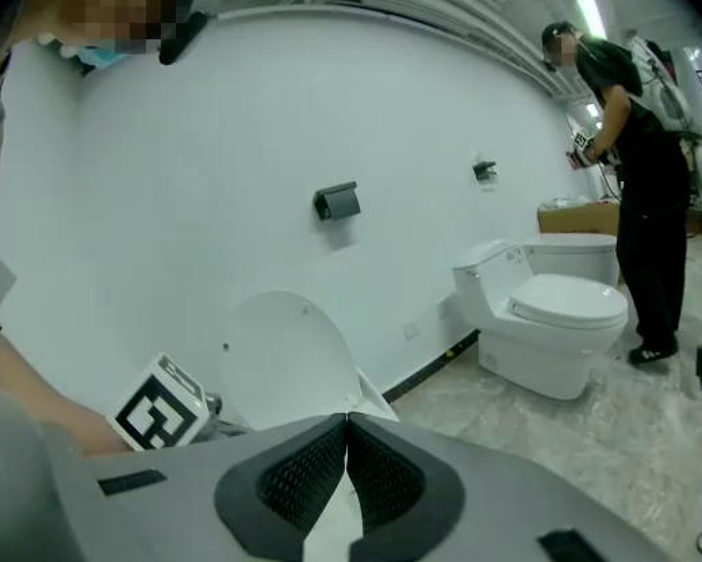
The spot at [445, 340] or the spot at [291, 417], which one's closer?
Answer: the spot at [291, 417]
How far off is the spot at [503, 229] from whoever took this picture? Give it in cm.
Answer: 132.5 centimetres
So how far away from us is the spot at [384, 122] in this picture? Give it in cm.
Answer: 98.5 centimetres
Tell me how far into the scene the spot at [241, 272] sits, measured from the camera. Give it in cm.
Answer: 78.2 centimetres
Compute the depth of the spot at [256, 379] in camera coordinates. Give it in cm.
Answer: 50.4 centimetres
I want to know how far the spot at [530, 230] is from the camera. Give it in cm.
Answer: 148.6 centimetres
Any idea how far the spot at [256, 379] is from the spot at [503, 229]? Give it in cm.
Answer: 177.0 centimetres
